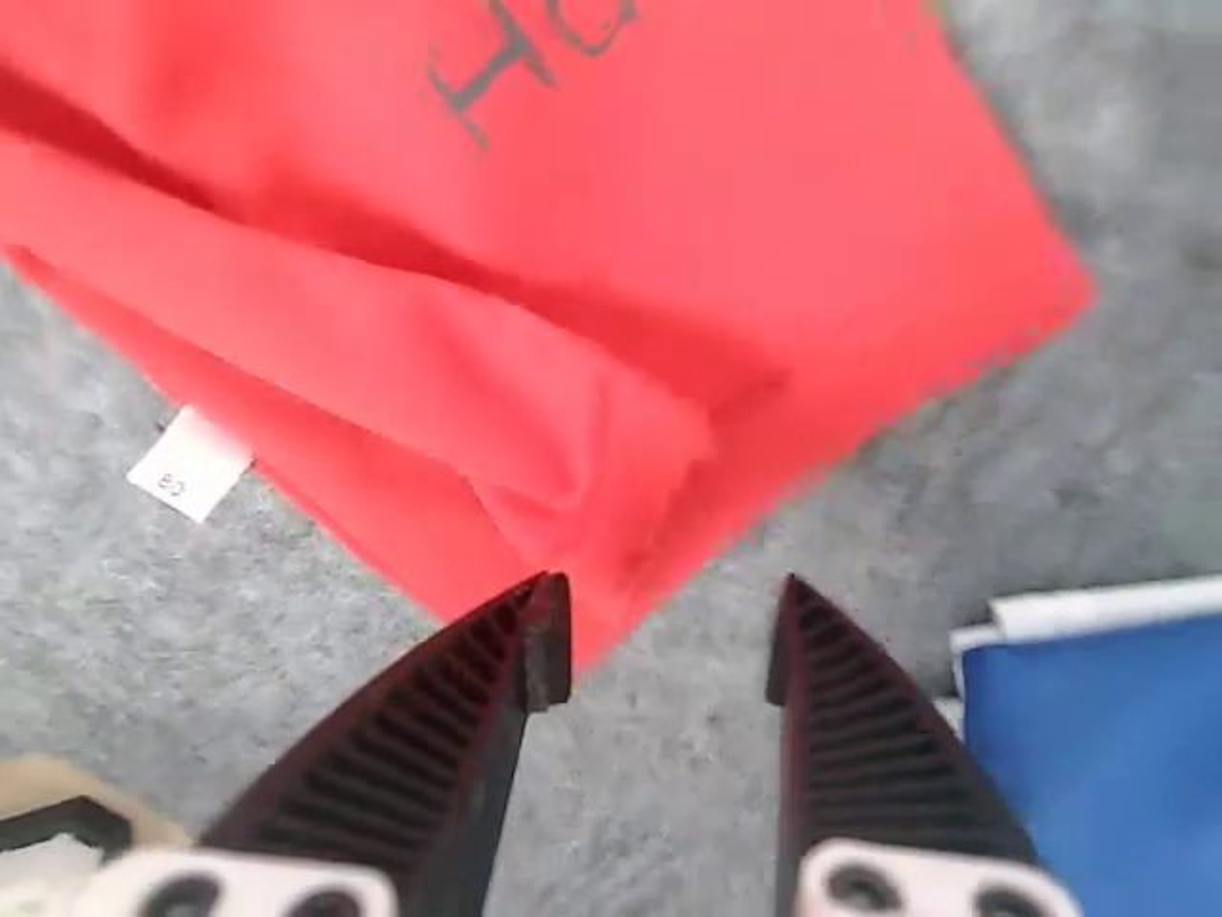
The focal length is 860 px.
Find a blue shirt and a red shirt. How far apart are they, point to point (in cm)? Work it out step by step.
Blue shirt: at (1108, 746), depth ≈ 17.0 cm
Red shirt: at (573, 249), depth ≈ 15.6 cm
Difference across the image ≈ 14.1 cm
Depth difference = 17.0 − 15.6 = 1.4 cm
Straight-line distance = √(difference across the image² + depth difference²) = √(14.1² + 1.4²) = 14.2 cm
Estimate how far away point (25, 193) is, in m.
0.148
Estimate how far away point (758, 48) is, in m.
0.144
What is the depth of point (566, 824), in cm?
21.0
